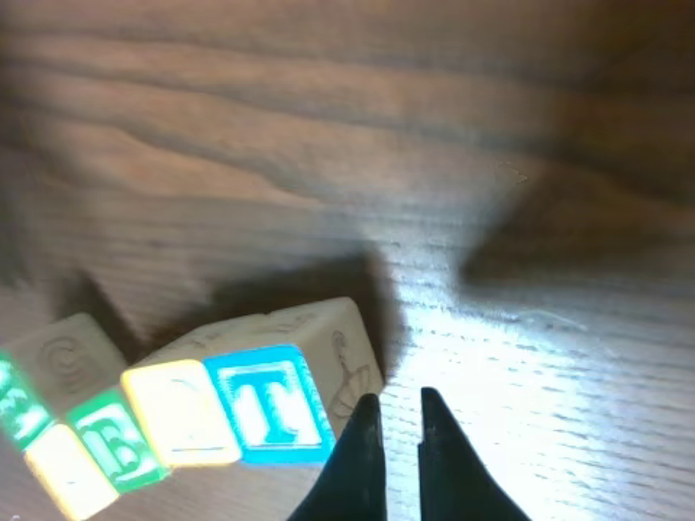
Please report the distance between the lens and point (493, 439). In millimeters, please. 123 mm or so.
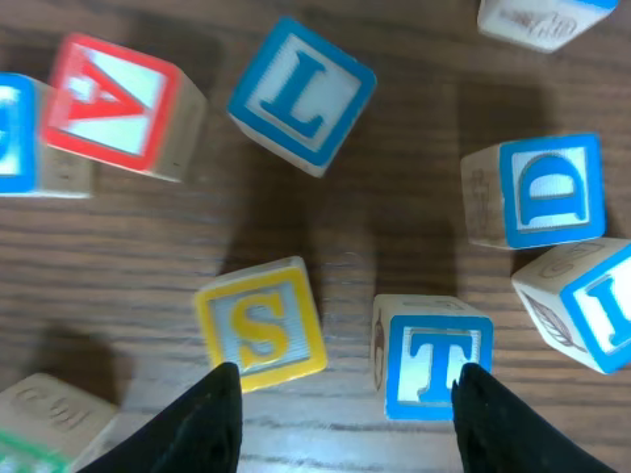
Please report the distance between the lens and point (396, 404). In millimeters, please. 118 mm or so.
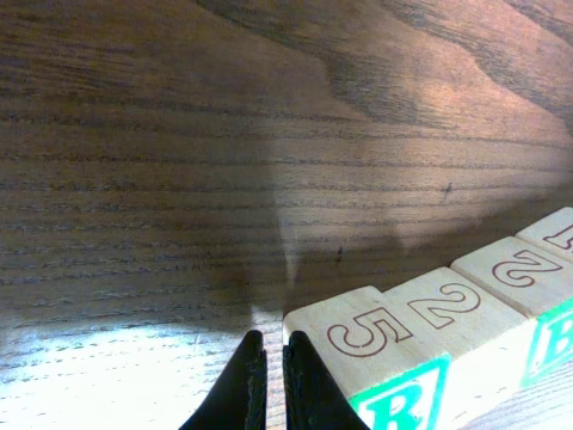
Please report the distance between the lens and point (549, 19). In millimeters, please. 106 mm or so.
